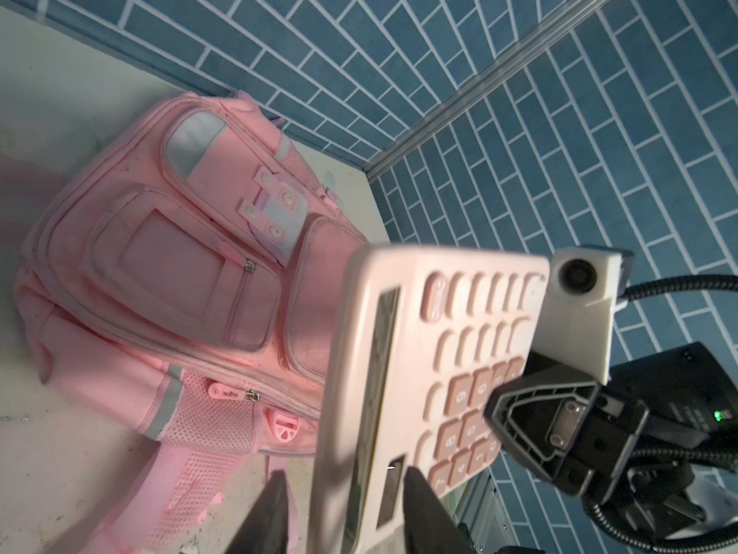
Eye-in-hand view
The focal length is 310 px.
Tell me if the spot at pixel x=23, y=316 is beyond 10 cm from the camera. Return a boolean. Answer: true
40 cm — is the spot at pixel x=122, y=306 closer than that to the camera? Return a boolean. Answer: true
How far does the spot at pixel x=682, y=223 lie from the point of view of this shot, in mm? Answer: 574 mm
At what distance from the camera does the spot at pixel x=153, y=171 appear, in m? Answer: 0.262 m
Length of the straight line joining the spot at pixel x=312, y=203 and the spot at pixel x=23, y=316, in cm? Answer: 30.1 cm
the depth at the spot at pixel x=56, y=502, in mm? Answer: 176 mm
